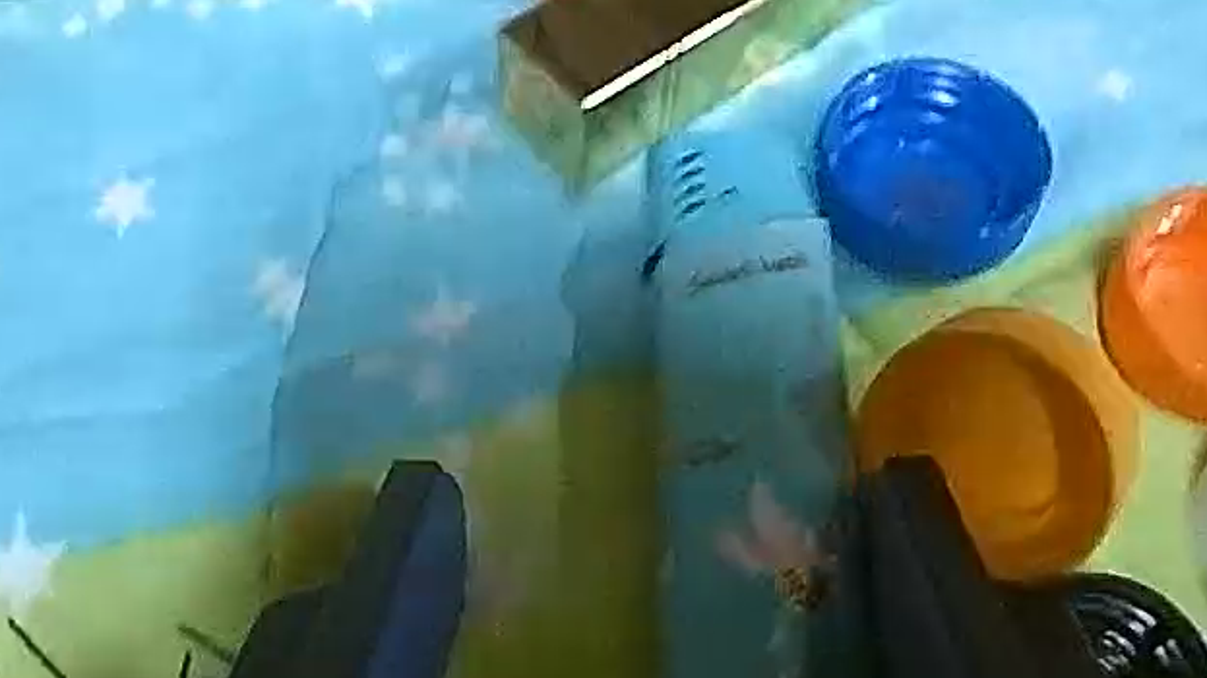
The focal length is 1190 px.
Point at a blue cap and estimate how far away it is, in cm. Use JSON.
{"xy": [930, 169], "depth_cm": 15.9}
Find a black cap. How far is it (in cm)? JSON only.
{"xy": [1130, 634], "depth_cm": 11.3}
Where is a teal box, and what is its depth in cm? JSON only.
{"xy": [756, 479], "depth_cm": 12.1}
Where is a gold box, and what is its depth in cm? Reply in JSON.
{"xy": [694, 24], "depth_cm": 15.6}
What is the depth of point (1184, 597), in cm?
12.4
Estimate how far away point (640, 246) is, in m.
0.152
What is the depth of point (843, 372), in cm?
12.9
